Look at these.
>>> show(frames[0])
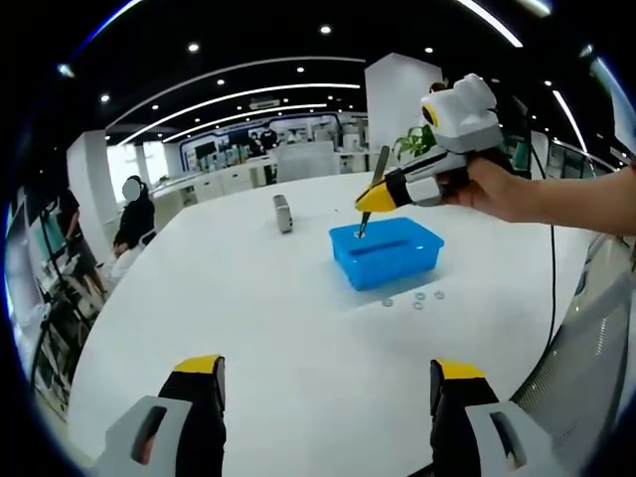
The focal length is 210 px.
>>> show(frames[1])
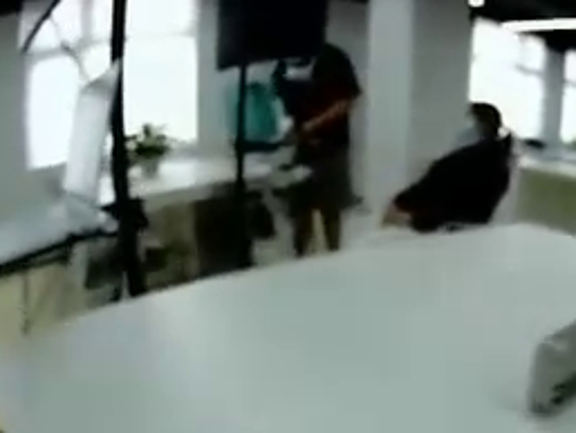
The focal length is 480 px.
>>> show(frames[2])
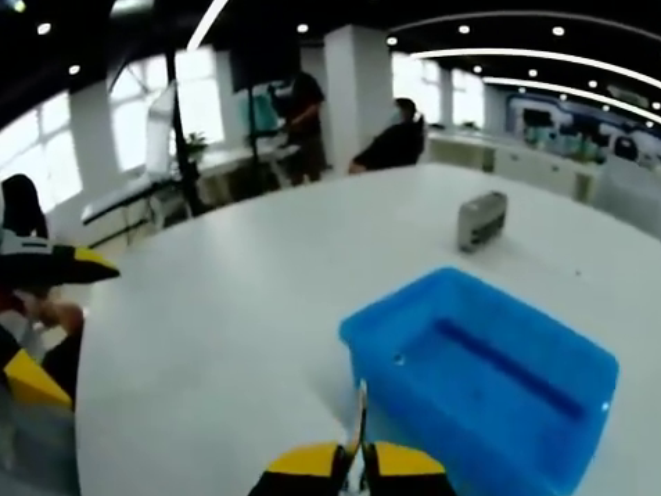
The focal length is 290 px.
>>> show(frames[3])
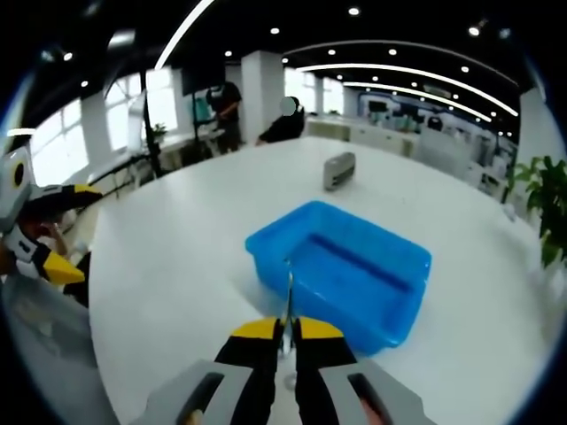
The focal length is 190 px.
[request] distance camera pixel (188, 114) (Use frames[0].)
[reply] Around 3389 millimetres.
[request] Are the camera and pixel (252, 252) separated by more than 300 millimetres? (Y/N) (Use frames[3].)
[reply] N
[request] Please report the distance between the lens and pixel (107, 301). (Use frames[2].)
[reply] I'd estimate 351 millimetres.
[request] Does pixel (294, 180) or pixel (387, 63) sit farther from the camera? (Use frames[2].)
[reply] That would be pixel (387, 63).
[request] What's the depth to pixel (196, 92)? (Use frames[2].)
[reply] The camera is 3313 millimetres from pixel (196, 92).
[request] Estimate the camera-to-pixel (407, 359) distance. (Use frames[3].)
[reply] Roughly 114 millimetres from the viewpoint.
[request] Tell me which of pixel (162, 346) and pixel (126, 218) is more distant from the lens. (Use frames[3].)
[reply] Pixel (126, 218) lies farther out.
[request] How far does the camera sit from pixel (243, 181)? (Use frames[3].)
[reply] It's 459 millimetres away.
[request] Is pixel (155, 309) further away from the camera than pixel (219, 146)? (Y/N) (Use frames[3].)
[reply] N
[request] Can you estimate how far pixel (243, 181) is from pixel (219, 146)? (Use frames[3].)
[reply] Roughly 1945 millimetres.
